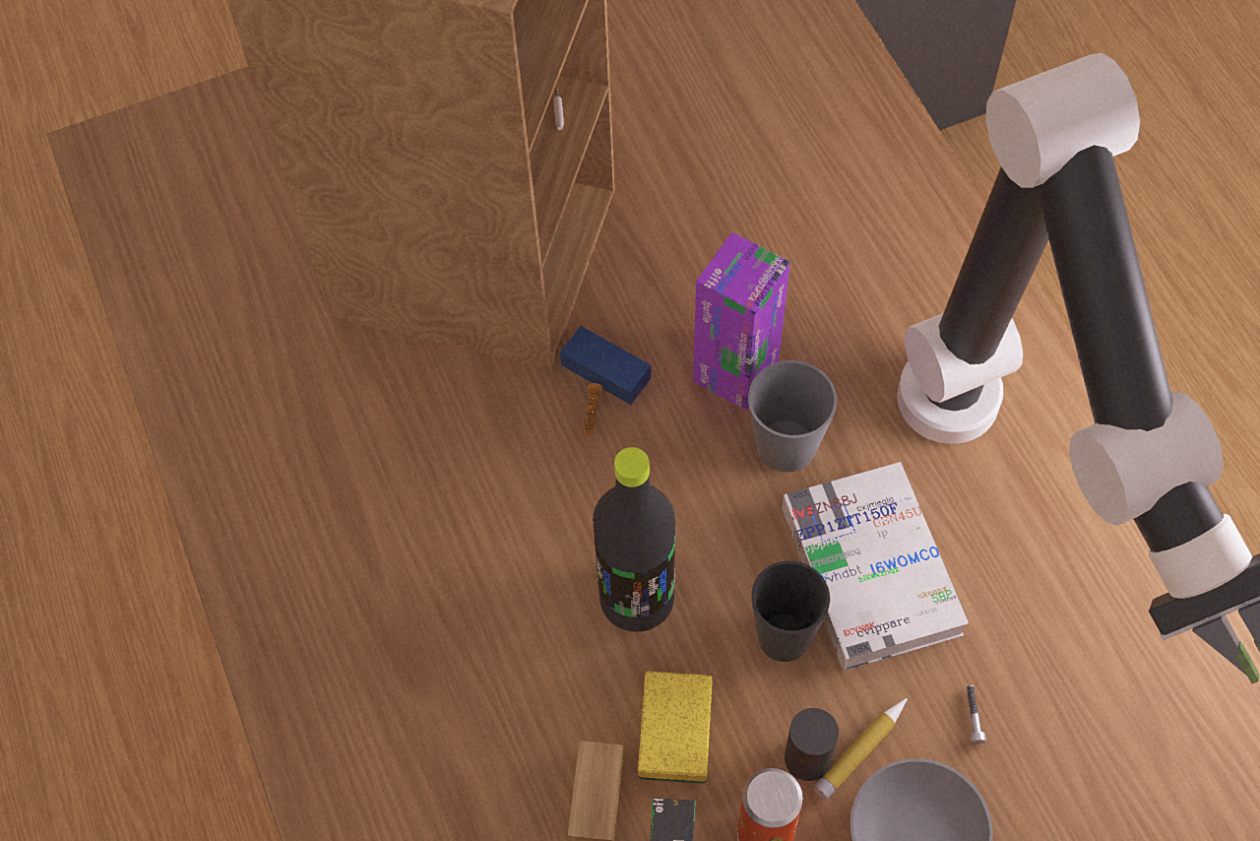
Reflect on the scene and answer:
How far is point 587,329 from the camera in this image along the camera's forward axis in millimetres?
1861

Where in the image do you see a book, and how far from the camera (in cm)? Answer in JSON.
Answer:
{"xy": [874, 565], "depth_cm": 171.7}

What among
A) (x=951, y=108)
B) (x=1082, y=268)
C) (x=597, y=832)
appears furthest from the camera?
(x=951, y=108)

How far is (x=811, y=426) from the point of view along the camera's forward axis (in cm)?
181.2

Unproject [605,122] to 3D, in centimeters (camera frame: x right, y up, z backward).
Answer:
(-2.6, 32.4, -186.5)

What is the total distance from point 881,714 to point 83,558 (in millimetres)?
1357

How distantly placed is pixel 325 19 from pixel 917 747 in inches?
34.42

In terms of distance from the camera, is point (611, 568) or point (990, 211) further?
point (611, 568)

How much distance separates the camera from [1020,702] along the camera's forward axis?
168.1 centimetres

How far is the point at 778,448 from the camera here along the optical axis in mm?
1744

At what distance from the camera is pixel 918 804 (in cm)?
163.1

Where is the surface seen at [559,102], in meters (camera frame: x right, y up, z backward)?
(-0.074, 0.332, -1.789)

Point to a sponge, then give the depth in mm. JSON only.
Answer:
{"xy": [675, 727], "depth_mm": 1648}

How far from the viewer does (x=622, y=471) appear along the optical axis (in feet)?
4.832

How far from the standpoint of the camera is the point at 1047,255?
274.2cm

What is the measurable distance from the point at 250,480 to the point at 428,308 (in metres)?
0.261

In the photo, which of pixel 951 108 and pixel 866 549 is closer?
pixel 866 549

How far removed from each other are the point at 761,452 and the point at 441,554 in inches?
13.74

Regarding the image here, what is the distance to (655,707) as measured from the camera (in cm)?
165.8
